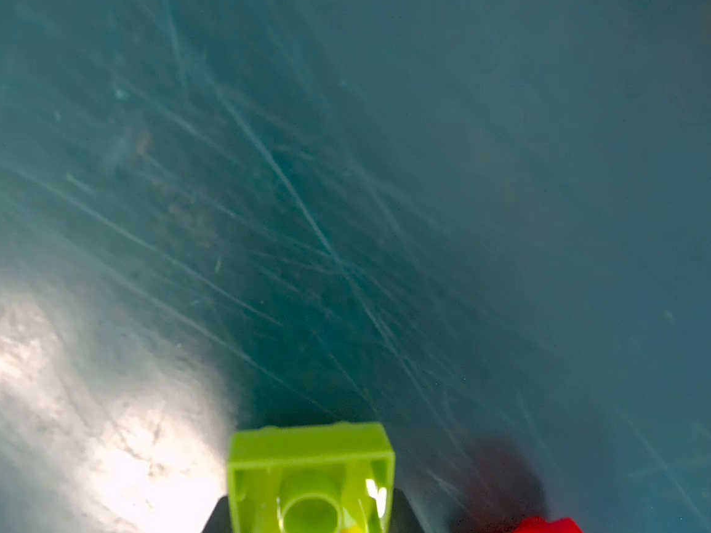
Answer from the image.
Looking through the camera, the surface at x=175, y=415 is about 89 millimetres away.
The depth at the surface at x=484, y=80 is 83 millimetres.
The surface at x=423, y=145 is at a depth of 84 millimetres.
From the lens, the surface at x=415, y=143 is about 84 millimetres away.
The z-distance from the camera to the surface at x=636, y=146 is 91 millimetres.
Relative to the camera, the surface at x=597, y=181 sits at a depth of 91 millimetres.
The surface at x=597, y=181 and the surface at x=484, y=80 are 31 millimetres apart.
